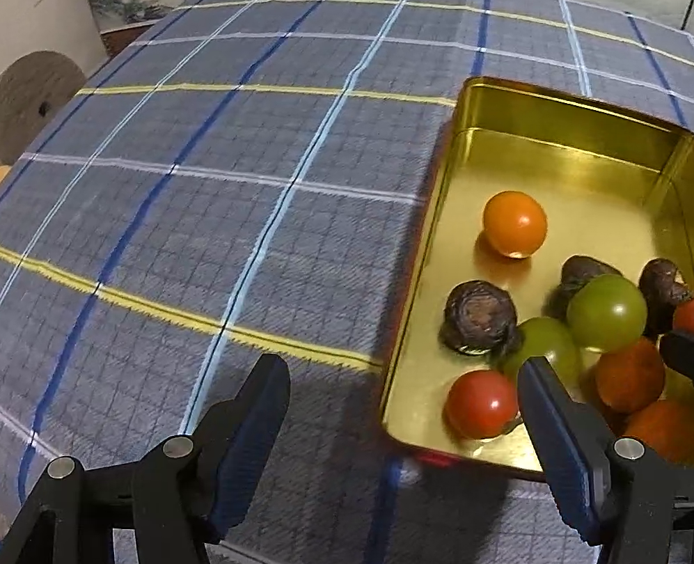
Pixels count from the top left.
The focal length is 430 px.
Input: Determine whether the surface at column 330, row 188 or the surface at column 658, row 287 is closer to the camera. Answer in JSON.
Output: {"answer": "surface at column 658, row 287"}
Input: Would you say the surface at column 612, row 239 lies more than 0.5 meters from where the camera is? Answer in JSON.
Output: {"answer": false}
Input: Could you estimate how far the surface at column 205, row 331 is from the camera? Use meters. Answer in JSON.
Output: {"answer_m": 0.227}
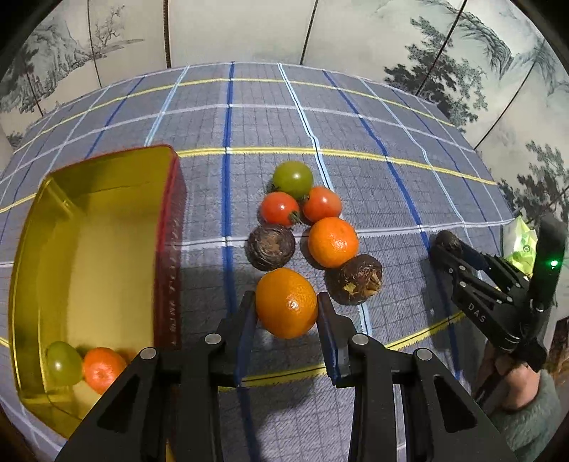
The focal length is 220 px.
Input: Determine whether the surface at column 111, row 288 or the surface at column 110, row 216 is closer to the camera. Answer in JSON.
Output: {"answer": "surface at column 111, row 288"}
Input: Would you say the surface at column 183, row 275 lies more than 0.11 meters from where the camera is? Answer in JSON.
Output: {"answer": true}
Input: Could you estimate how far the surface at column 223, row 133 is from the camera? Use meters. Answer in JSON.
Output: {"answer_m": 0.233}
